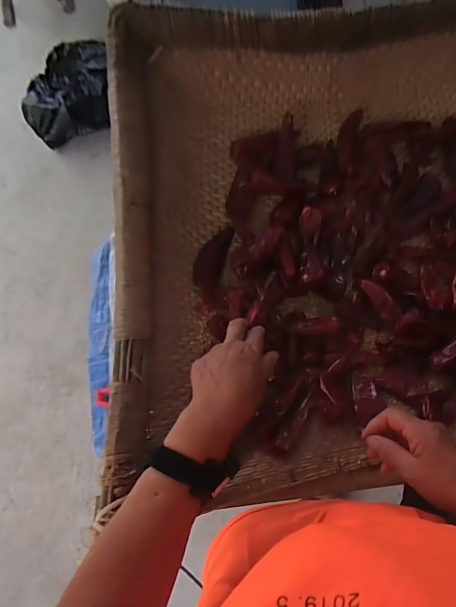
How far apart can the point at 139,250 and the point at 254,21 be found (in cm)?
31.6

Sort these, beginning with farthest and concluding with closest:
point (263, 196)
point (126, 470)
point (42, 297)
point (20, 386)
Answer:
point (42, 297), point (20, 386), point (263, 196), point (126, 470)

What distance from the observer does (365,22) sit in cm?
56.3

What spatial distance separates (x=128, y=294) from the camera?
0.50 meters

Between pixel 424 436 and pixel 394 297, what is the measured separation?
223mm

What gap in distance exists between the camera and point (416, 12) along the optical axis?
548 millimetres

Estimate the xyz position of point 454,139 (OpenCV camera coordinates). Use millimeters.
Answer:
(339, -231, 580)

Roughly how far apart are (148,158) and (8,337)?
3.719ft

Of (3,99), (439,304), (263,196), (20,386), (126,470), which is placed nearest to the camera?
(126,470)

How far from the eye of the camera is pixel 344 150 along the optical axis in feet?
1.99

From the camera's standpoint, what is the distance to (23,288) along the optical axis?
154.9 cm

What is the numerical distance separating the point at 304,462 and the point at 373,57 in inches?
22.16

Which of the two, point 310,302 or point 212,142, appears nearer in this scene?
point 310,302

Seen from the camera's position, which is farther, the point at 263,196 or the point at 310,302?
the point at 263,196

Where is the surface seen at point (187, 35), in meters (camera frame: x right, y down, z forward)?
(-0.033, -0.311, 0.583)

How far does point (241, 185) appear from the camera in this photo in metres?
0.60

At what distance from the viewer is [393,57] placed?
0.60 meters

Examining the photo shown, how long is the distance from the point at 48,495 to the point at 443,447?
46.24 inches

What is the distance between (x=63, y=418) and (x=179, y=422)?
1087 mm

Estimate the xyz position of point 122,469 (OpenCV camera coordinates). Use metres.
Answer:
(-0.107, 0.182, 0.414)

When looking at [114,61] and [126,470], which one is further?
[114,61]

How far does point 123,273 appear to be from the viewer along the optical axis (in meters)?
0.50

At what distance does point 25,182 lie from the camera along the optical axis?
171.2 cm
